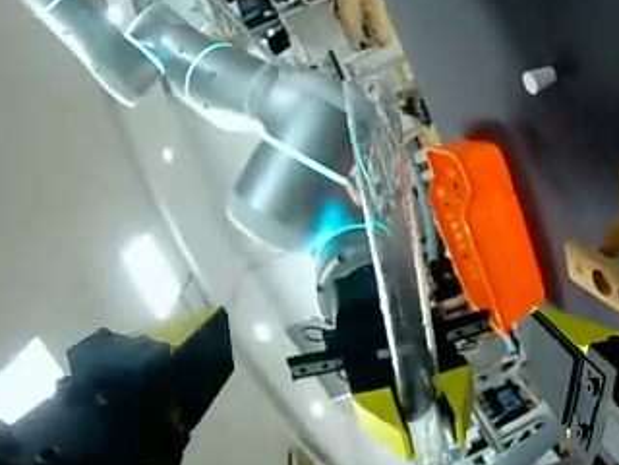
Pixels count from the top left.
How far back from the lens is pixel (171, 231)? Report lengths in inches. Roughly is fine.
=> Close to 152 inches.
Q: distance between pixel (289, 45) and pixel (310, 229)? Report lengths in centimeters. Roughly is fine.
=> Around 467 centimeters.
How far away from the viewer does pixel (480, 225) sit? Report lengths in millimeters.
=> That's 501 millimeters.
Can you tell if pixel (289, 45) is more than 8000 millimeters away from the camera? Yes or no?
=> no
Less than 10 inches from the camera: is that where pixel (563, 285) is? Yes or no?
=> no
